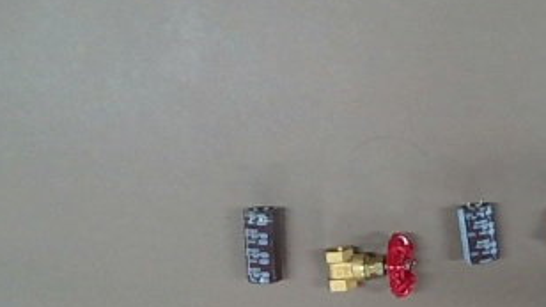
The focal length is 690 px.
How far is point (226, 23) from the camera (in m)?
0.568
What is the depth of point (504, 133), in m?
0.574
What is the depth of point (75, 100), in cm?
58.1
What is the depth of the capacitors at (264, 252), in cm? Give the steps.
Real size ≈ 6.3 cm
Edges: (264, 206), (264, 283)
Size in the image = 283 − 206 = 77 px
Depth = focal length × real size ÷ size in the image = 690 × 6.3 ÷ 77 = 56.5 cm
